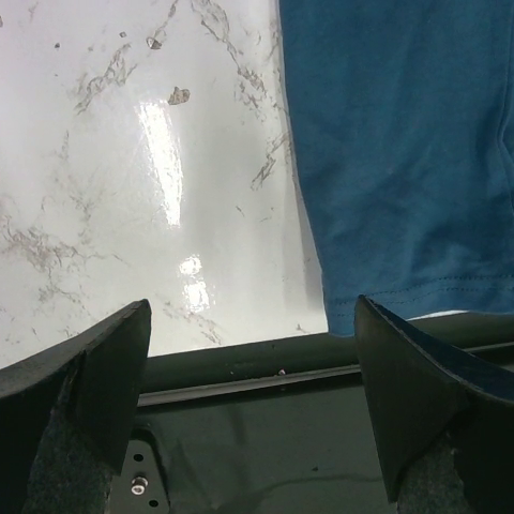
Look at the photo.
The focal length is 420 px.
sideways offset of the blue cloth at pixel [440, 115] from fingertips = 9.1 cm to the right
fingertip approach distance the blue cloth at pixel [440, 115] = 10.0 cm
